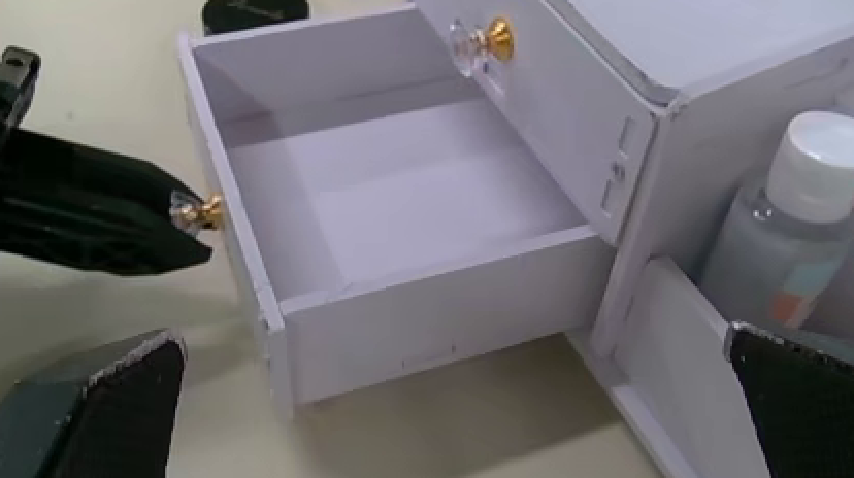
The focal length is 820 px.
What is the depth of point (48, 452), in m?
0.066
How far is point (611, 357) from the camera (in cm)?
28.2
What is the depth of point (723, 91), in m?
0.203
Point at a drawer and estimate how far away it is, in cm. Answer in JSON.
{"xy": [401, 240], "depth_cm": 31.0}
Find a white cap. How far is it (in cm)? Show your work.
Pixel: (828, 157)
Edges: (800, 220), (846, 116)
Size in pixels = √((846 - 800)² + (220 - 116)²) = 114 px
Actual size ≈ 2.9 cm
Depth = focal length · actual size / size in pixels = 820 · 2.9 / 114 = 20.9 cm
